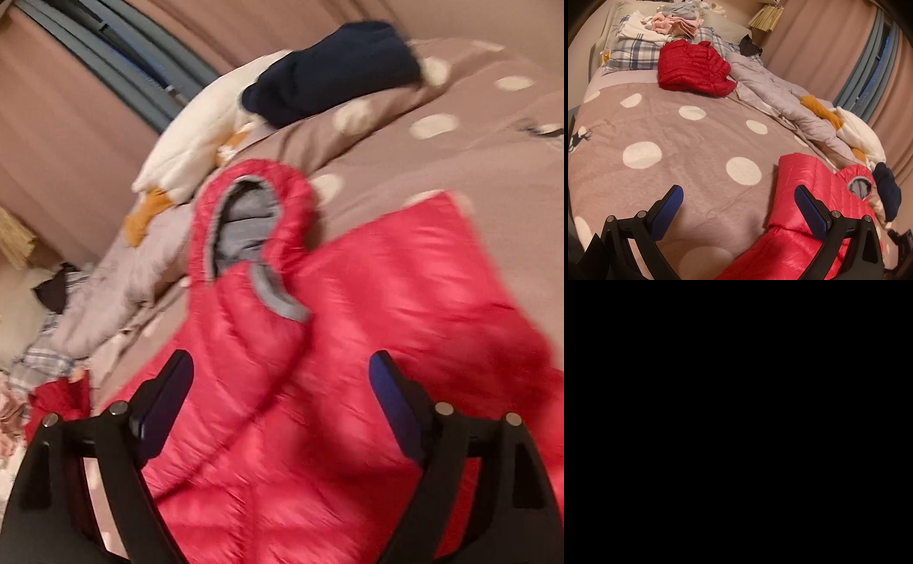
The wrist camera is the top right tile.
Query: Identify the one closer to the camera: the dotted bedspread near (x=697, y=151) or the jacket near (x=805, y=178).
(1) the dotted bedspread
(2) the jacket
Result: 2
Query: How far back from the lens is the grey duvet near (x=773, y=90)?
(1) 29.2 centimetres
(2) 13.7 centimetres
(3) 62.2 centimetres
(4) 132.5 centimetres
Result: 3
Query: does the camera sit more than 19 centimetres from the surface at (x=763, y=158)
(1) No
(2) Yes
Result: 2
